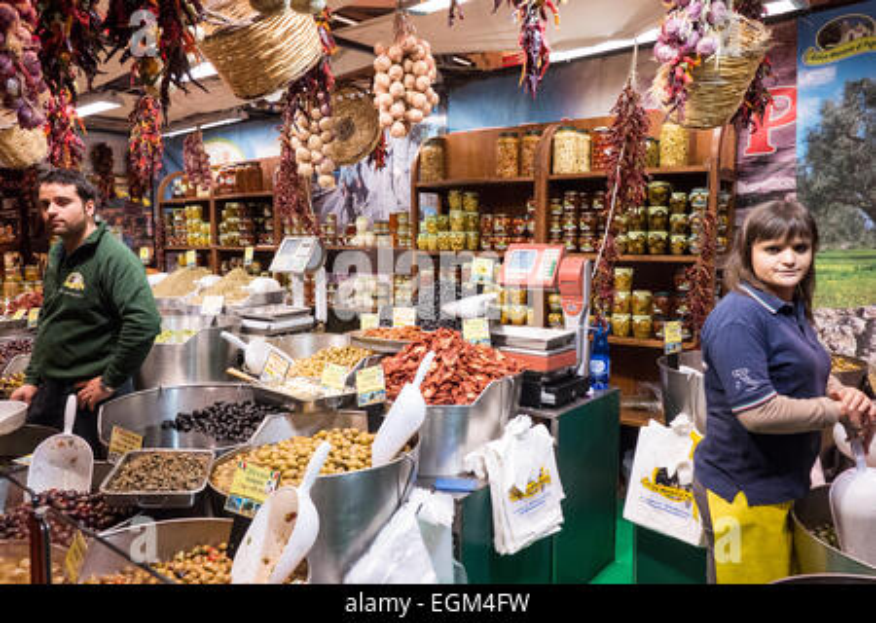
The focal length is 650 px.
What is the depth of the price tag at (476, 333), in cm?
278.7
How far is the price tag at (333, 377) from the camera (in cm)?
231.8
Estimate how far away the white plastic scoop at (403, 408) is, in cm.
174.2
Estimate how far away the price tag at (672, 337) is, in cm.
349.3
